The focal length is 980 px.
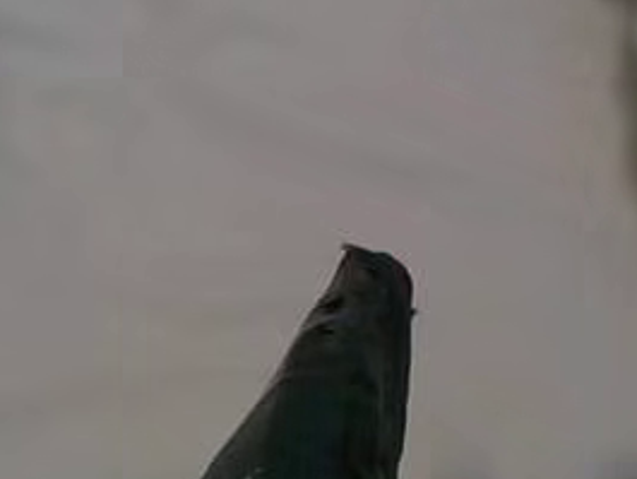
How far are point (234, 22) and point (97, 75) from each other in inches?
2.02

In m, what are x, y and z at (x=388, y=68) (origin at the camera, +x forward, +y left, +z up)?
(0.316, -0.023, 0.056)

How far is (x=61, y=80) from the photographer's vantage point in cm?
35.7

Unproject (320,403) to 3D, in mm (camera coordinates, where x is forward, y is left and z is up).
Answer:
(78, 0, -13)

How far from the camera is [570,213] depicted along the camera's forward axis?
26.7 cm

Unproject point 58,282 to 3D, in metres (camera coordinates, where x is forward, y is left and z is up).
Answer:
(0.308, 0.077, -0.013)

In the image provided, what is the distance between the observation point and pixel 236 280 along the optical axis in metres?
0.289

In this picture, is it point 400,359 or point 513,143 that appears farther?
point 513,143

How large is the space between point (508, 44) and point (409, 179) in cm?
5.8

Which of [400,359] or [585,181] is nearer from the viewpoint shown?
[400,359]

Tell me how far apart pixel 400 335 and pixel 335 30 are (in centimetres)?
24.9

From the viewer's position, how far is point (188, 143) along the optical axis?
0.324 metres

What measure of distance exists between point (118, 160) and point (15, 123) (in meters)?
0.048

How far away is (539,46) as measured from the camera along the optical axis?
0.303m

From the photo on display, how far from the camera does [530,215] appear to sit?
271 millimetres

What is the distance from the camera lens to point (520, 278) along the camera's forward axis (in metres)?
0.261

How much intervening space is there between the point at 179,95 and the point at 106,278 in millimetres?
71

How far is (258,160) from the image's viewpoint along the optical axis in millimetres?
312

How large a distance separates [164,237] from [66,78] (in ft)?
0.287

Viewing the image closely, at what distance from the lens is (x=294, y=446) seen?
0.244 feet
